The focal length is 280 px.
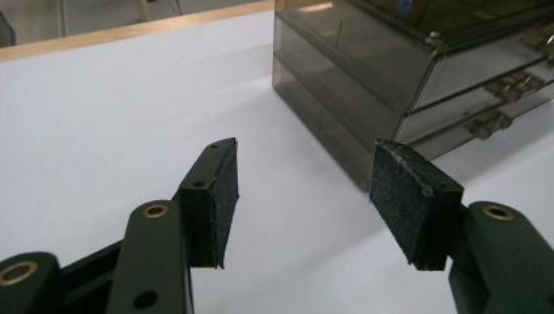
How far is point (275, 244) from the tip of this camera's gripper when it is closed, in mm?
76

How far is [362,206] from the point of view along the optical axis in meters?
0.187

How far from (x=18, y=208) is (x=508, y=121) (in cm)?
34.5

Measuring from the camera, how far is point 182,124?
229 mm

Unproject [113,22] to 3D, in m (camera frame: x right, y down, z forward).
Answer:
(-1.052, -0.860, 1.803)

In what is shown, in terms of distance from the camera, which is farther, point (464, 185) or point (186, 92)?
point (186, 92)

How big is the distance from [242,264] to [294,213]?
0.148 ft

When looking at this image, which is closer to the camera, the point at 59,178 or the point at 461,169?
the point at 59,178

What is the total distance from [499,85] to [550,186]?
0.306 ft

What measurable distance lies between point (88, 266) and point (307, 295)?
11.7 centimetres

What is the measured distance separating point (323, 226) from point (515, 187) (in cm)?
14.8

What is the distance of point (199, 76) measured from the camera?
0.273 metres

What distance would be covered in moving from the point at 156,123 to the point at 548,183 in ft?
0.989

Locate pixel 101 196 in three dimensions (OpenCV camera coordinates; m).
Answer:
(-0.114, 0.026, 0.182)

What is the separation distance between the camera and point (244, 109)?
24.4 cm

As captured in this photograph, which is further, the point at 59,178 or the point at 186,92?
the point at 186,92

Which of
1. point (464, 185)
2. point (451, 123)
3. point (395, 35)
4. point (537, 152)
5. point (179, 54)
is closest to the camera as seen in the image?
point (395, 35)

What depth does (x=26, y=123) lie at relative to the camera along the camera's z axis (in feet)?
0.734

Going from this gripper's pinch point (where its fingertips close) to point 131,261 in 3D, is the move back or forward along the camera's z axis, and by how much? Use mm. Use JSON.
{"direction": "back", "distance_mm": 58}

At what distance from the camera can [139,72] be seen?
27.3cm

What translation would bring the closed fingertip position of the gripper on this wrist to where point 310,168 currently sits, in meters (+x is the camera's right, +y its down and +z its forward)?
(0.014, 0.006, 0.094)

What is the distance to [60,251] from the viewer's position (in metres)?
0.158

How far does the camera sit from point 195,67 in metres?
0.282

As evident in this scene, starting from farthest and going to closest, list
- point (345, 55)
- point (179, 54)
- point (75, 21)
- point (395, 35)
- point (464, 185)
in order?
point (75, 21)
point (179, 54)
point (464, 185)
point (345, 55)
point (395, 35)

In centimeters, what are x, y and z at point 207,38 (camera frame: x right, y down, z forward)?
(-7.9, -13.4, 32.0)

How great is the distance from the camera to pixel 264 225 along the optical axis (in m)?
0.175

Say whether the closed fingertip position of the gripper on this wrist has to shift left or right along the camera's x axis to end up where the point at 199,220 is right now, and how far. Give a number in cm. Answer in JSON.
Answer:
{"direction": "left", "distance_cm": 3.0}
